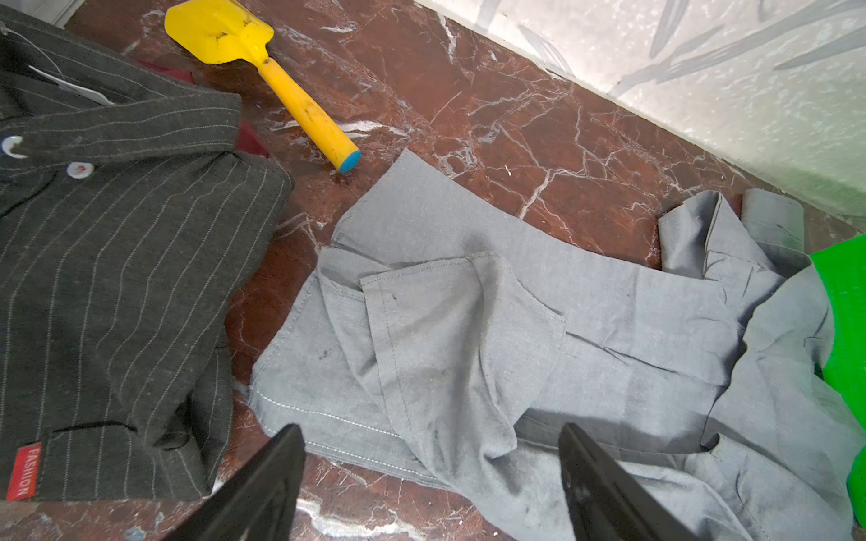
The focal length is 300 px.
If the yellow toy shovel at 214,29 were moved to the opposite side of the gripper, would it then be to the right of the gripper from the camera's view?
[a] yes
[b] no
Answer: a
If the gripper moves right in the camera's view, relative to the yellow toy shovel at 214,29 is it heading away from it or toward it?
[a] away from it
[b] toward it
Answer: a
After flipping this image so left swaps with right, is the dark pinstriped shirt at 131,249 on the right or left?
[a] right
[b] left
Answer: a
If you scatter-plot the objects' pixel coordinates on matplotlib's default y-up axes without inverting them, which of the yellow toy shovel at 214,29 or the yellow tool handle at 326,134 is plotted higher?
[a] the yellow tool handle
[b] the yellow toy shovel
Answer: a
